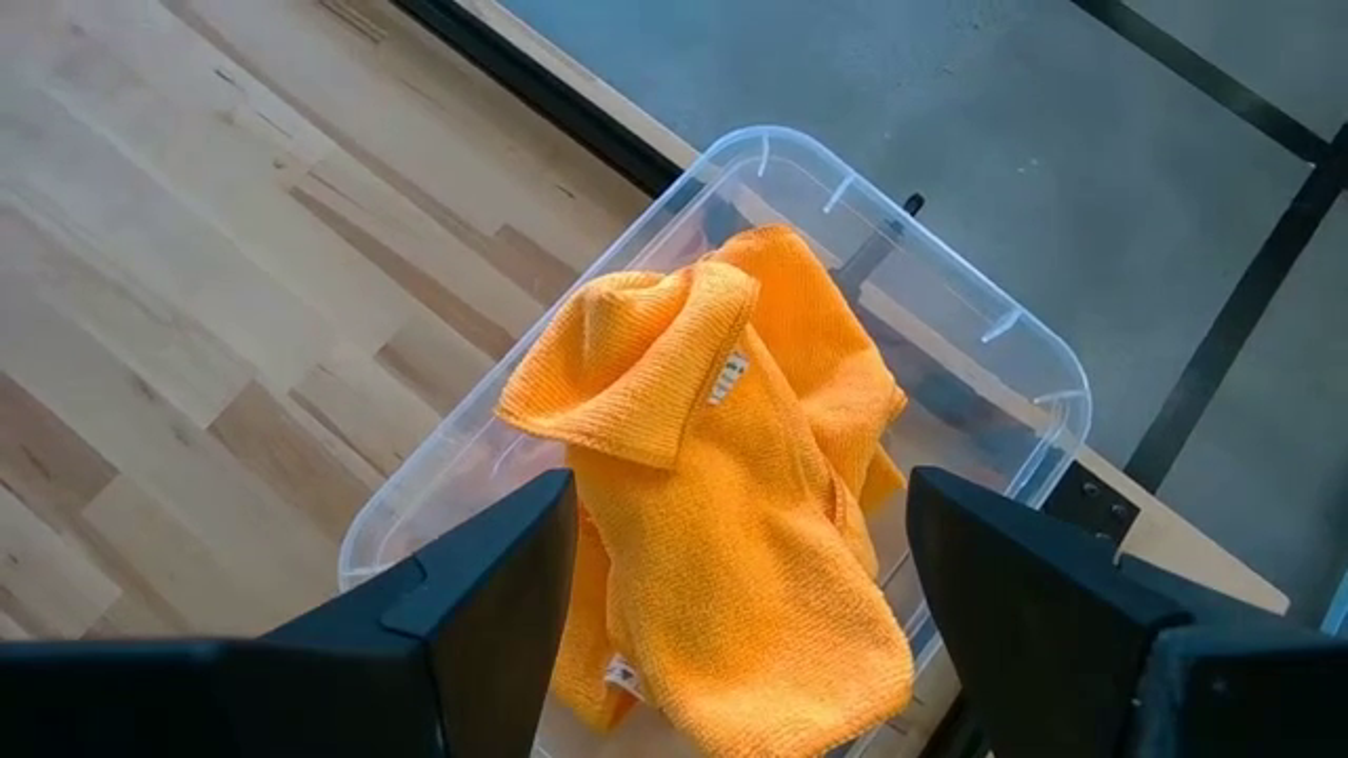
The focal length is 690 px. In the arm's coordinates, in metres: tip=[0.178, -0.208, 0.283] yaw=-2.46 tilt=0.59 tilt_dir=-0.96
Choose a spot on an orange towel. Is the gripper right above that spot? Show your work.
Orange towel: at (717, 506)
Going straight down, the gripper lands at: (695, 522)
Gap right in the image ≈ 0.009 m
Gap up in the image ≈ 0.006 m
Image right, in the arm's axes = (cos(yaw), sin(yaw)) = (cos(-2.46), sin(-2.46)) = (-0.777, -0.630)
Image up, in the arm's axes = (-sin(yaw), cos(yaw)) = (0.630, -0.777)
Move = gap right × image right + gap up × image up = 0.009 × (-0.777, -0.630) + 0.006 × (0.630, -0.777) = (-0.003, -0.010) m
Target = tip + move = (0.178, -0.208) + (-0.003, -0.010) = (0.175, -0.218) m
Length of the move = √((-0.003)² + (-0.010)²) = 0.010 m
Lined up (within 0.02 m)? 0.010 < 0.02, so yes
